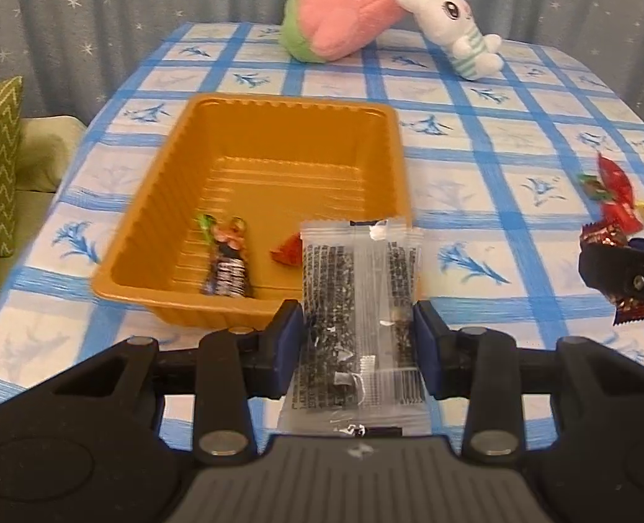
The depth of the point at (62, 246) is 38 centimeters.
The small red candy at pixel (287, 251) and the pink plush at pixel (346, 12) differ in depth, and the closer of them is the small red candy.
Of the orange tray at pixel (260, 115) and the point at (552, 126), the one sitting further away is the point at (552, 126).
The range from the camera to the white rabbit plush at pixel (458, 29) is 58 centimeters.
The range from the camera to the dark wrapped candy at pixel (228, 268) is 35 centimeters.
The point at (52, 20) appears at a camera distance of 81 centimeters.
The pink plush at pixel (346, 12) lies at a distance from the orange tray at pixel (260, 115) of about 25 centimeters.
